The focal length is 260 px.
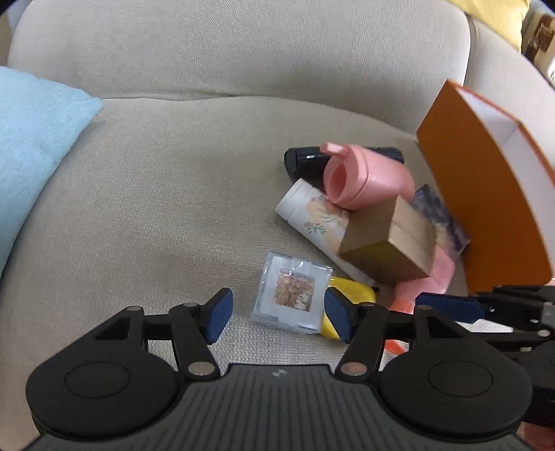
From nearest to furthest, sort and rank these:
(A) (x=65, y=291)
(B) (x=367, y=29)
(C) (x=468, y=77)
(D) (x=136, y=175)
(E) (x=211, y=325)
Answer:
1. (E) (x=211, y=325)
2. (A) (x=65, y=291)
3. (D) (x=136, y=175)
4. (B) (x=367, y=29)
5. (C) (x=468, y=77)

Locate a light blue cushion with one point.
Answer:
(31, 131)

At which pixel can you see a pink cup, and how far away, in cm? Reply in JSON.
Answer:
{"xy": [367, 180], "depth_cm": 18.5}

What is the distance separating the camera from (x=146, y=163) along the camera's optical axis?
235 millimetres

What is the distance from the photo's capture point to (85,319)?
6.02 inches

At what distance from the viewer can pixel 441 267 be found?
0.181 metres

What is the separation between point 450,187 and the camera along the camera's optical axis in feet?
0.875

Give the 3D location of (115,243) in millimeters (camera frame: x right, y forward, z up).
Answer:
(-140, 189, -9)

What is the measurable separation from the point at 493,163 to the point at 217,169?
0.941 feet

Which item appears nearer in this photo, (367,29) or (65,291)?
(65,291)

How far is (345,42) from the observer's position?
11.19 inches

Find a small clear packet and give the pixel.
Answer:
(291,295)

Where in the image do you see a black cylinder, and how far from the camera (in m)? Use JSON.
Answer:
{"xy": [302, 159], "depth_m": 0.220}

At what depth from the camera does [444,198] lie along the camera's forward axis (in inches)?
10.93

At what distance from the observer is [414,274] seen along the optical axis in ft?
0.551

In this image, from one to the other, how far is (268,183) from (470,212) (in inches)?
8.92

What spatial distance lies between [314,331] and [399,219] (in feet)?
0.304

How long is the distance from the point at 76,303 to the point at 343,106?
412mm

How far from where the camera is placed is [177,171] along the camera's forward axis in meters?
0.235

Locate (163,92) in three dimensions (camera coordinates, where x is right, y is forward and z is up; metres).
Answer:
(-0.166, 0.303, 0.199)

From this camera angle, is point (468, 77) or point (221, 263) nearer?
point (221, 263)

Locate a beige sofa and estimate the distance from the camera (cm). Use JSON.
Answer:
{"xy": [173, 194], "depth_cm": 22.1}

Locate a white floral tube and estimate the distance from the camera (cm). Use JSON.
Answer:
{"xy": [312, 214], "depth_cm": 20.2}
